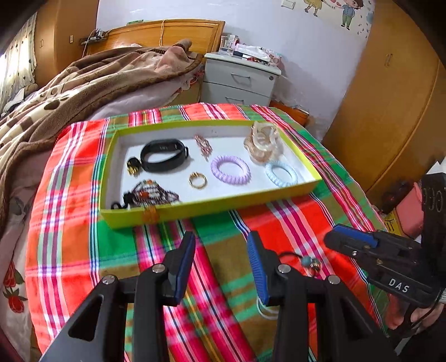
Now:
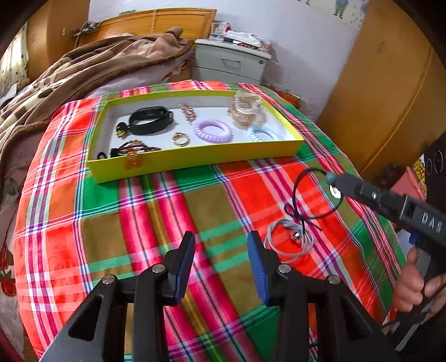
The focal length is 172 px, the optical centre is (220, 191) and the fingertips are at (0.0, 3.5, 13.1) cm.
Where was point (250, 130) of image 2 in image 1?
[268, 167]
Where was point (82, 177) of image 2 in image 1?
[94, 219]
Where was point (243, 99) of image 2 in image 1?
[260, 130]
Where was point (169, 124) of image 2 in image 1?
[184, 161]
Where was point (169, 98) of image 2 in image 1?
[183, 128]
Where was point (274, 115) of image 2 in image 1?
[291, 148]
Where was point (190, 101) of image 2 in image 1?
[204, 131]
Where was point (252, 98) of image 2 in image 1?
[268, 129]
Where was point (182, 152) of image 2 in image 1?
[202, 203]
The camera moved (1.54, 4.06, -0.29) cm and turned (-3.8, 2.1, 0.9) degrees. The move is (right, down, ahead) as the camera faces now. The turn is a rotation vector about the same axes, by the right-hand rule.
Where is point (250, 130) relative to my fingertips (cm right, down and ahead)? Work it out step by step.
Same point in image 1: (268, 167)
Lens distortion: too large to triangulate
Depth ≈ 24.8 cm
Right of the camera ≈ 4.6 cm
Down from the camera ≈ -9.3 cm
Offset = (right, down, depth) − fingertips = (4.6, -9.3, 24.8) − (0.0, 3.5, 13.1) = (4.6, -12.8, 11.7) cm
Would closing now pinch that exact spot? no
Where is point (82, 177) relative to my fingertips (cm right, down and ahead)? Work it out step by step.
Same point in image 1: (94, 219)
Lens distortion: too large to triangulate
Depth ≈ 15.3 cm
Right of the camera ≈ -16.3 cm
Down from the camera ≈ -1.7 cm
Offset = (right, down, depth) − fingertips = (-16.3, -1.7, 15.3) − (0.0, 3.5, 13.1) = (-16.3, -5.2, 2.2) cm
Would closing now pinch that exact spot? no
